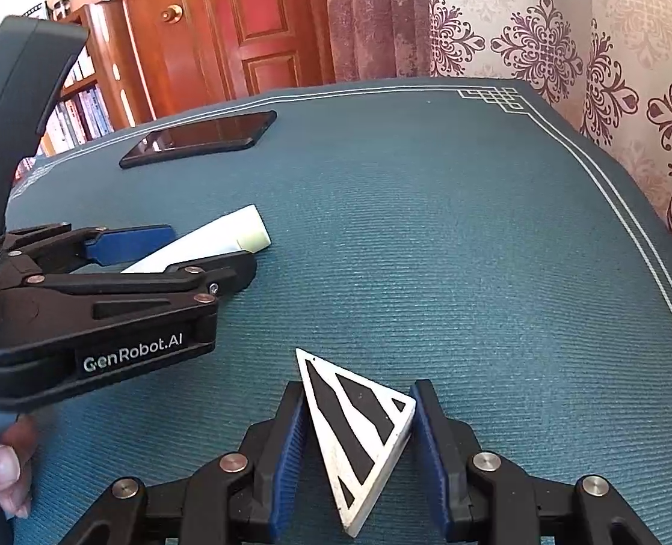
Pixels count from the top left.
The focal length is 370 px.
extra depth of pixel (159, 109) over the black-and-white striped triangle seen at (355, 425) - 44.4 in
